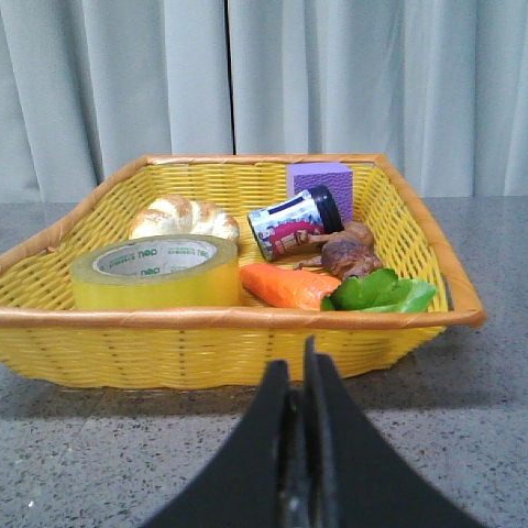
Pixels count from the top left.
Query: After the wrist spins the camera half a turn around its viewing axis, where would the carrot be relative to the croissant: left or right?
Result: Left.
Query: For a person standing where the camera is and facing the same way, which hand, right or left, is farther from the croissant?
Result: Right.
